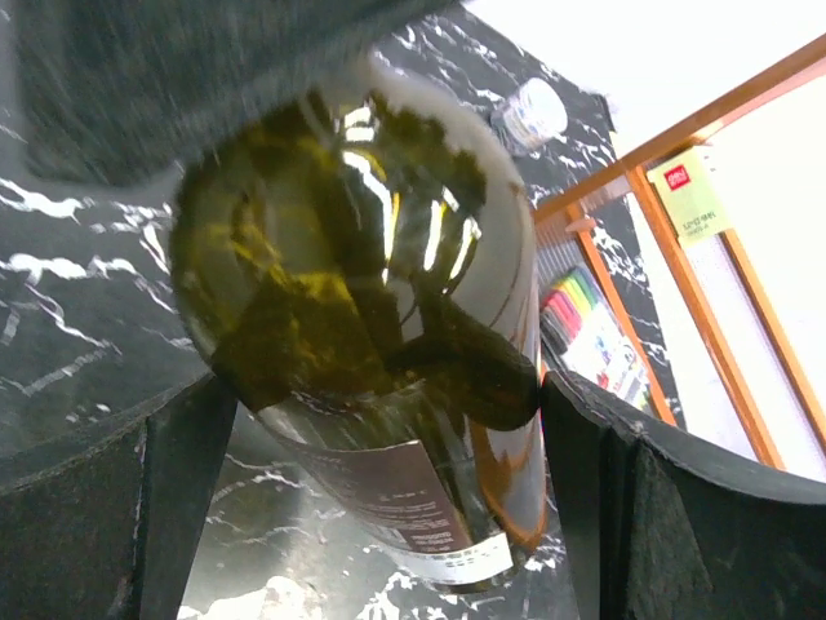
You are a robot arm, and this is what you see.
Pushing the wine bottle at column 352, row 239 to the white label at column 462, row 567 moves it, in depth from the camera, farther
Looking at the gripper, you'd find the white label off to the right in this shot.
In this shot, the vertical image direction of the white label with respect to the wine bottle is down.
